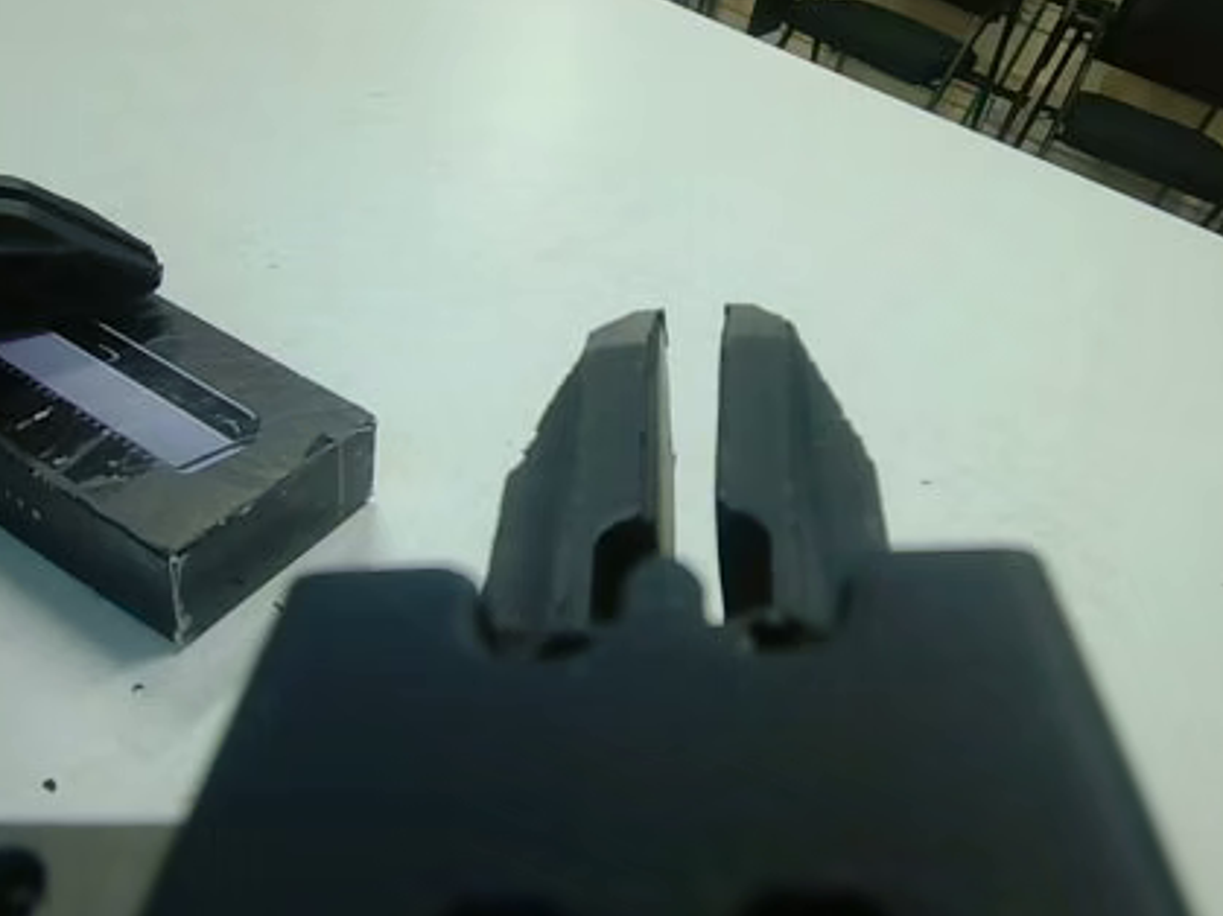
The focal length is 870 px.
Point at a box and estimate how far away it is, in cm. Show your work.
Location: (138, 444)
Opposite edges: (11, 528), (160, 301)
Span in pixels = √((160 - 11)² + (528 - 301)²) = 272 px
Physical span ≈ 6.0 cm
Distance from the camera = focal length × physical span / span in pixels = 870 × 6.0 / 272 = 19.2 cm
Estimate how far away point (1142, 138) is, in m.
2.260
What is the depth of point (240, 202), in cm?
29.8
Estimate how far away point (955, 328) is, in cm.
37.0
